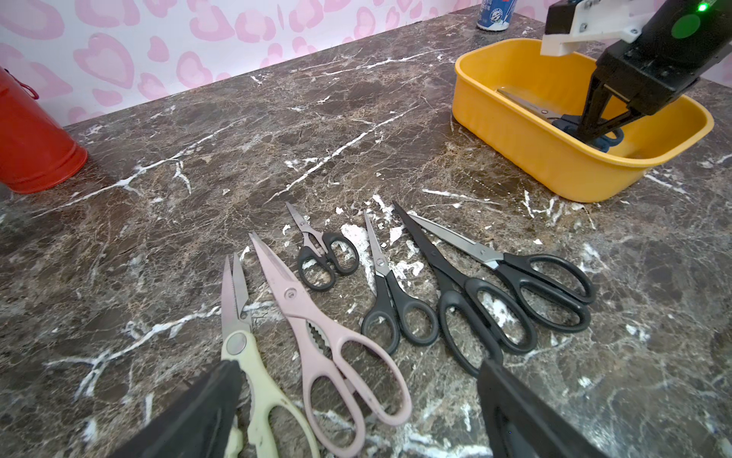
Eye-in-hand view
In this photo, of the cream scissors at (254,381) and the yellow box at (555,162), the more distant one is the yellow box.
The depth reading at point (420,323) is 21.7 cm.
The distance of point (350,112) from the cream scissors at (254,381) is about 35.4 cm.
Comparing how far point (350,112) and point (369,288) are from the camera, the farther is point (350,112).
